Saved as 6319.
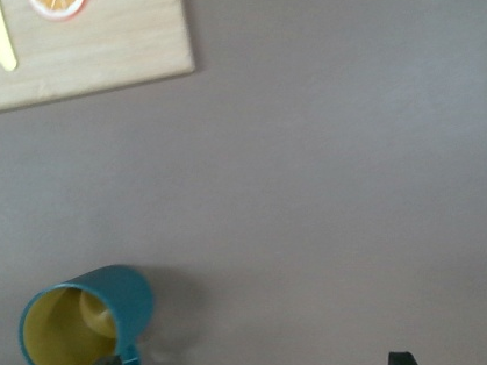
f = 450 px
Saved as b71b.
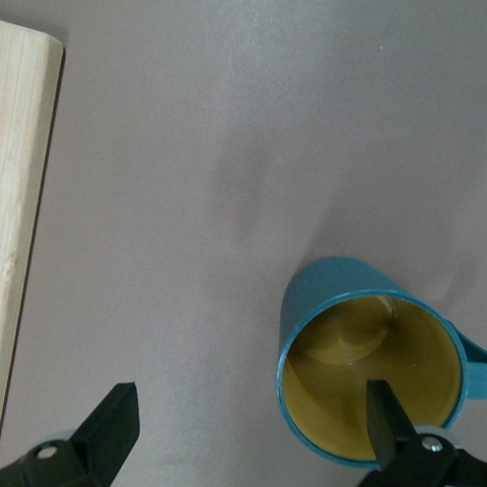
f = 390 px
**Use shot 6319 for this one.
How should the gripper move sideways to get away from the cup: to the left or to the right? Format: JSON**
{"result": "right"}

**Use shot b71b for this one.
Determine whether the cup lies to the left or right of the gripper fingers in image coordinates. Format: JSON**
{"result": "right"}

